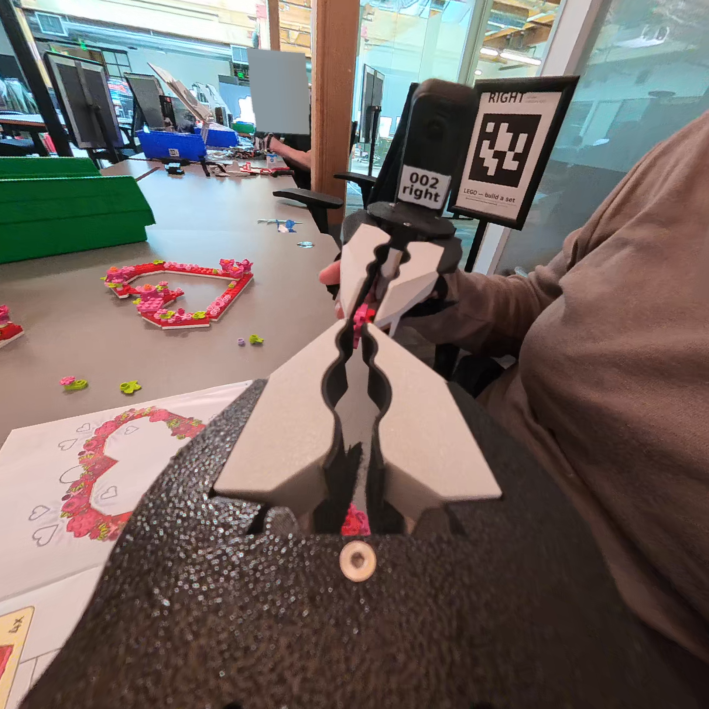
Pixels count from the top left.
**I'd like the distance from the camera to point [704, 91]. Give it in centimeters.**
Seen from the camera, point [704, 91] lies at a depth of 124.0cm.

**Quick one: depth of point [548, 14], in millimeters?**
The distance between the lens and point [548, 14] is 3851mm.

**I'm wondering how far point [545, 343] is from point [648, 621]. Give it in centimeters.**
The distance of point [648, 621] from point [545, 343] is about 18.9cm.

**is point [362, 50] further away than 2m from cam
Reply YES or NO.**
YES

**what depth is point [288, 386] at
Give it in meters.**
Measured from the camera, point [288, 386] is 0.094m away.

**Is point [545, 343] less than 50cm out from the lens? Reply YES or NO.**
YES

